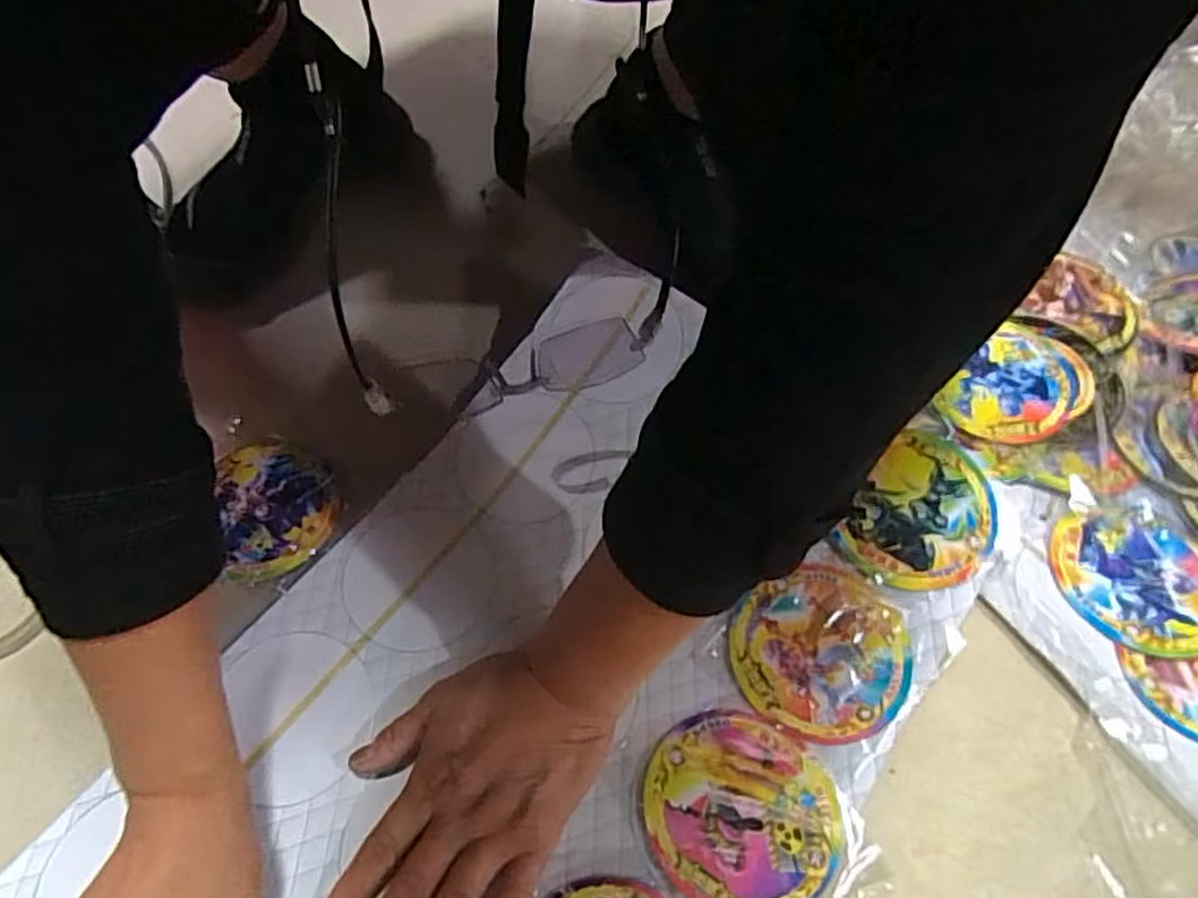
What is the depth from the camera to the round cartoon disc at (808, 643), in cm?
41.0
